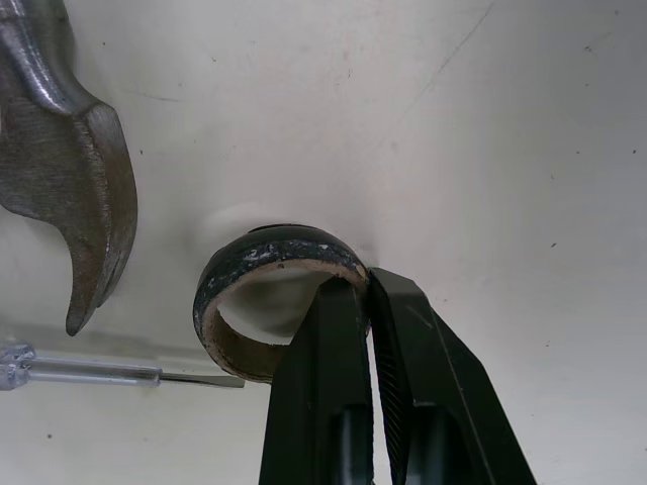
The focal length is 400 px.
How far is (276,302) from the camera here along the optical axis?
0.10 meters

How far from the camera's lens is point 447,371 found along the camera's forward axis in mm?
64

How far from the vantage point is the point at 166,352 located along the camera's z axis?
4.35 inches

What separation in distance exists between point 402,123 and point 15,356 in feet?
0.36

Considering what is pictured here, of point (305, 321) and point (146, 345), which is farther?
point (146, 345)

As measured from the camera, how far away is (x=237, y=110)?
0.08 meters

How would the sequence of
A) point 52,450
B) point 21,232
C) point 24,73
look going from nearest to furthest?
point 24,73, point 21,232, point 52,450

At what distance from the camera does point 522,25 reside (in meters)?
0.08

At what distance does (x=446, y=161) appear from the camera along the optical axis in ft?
0.29

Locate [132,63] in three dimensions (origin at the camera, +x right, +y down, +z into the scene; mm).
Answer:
(-38, -35, 77)

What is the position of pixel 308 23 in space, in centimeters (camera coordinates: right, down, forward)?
(-0.3, -4.2, 7.6)

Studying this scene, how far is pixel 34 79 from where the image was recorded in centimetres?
6.5

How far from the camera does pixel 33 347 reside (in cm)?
10.8

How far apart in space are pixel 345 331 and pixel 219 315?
0.117ft

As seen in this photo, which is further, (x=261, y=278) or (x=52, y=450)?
(x=52, y=450)

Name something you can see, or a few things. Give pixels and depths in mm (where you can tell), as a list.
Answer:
- clear handle [112, 372]
- brown card core [233, 273]: 79 mm

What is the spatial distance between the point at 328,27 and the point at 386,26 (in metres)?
0.01

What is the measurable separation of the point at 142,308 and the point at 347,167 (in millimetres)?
65
